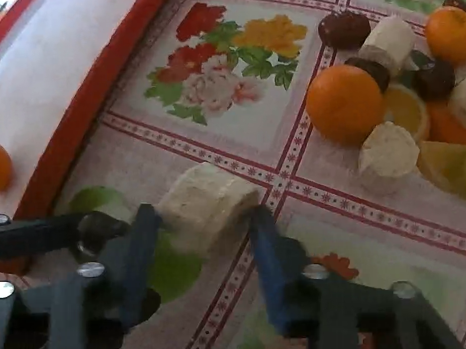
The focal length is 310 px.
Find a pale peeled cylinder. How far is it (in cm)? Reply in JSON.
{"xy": [206, 201], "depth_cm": 10.9}
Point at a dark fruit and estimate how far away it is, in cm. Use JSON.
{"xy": [377, 70], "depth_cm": 13.2}
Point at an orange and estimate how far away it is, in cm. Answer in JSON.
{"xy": [344, 106], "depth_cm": 11.6}
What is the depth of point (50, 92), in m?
0.217
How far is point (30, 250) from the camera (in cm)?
12.3
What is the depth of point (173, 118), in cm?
17.1
